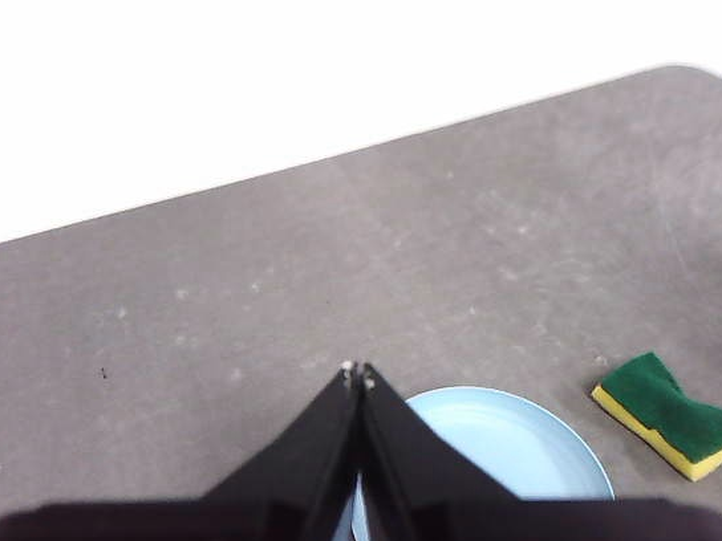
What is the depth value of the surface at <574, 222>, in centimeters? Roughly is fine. Roughly 76 centimeters
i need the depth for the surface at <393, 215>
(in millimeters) Roughly 784 millimeters
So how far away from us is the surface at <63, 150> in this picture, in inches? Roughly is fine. Roughly 28 inches
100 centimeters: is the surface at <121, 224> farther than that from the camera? No
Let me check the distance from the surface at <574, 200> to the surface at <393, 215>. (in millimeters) Roughly 238 millimeters
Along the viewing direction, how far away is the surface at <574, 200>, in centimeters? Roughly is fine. Roughly 79 centimeters
